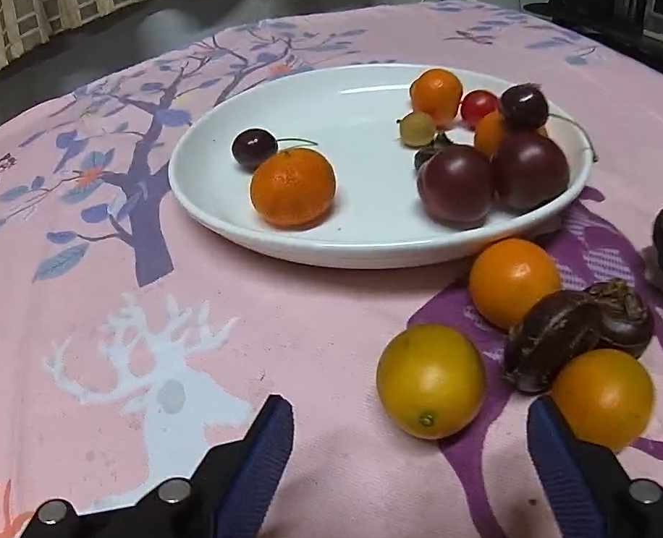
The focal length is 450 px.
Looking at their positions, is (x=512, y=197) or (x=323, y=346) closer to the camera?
(x=323, y=346)

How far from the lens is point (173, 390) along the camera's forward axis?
176 millimetres

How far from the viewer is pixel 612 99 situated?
337mm

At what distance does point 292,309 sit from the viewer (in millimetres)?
198

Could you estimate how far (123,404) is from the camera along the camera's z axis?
173 mm

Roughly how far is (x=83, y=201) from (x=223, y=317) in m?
0.198

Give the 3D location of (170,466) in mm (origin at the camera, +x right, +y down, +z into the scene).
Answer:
(-64, 73, 150)

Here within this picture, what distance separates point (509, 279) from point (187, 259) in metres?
0.164

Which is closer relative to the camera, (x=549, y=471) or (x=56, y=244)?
(x=549, y=471)

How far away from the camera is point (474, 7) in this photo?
0.632 m

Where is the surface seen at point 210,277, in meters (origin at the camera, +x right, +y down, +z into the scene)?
(-0.061, 0.004, 0.221)

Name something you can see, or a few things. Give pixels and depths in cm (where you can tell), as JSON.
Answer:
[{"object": "stem", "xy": [297, 140]}, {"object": "small orange mandarin", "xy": [293, 186], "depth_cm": 21.5}, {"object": "white oval ceramic plate", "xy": [356, 241]}]

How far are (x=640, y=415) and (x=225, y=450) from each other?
0.123 metres

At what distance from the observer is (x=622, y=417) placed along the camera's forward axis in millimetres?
111

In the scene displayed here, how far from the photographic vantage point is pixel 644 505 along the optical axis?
57 millimetres

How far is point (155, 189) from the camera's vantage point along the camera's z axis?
29.5 cm

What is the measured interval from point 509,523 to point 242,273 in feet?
0.533
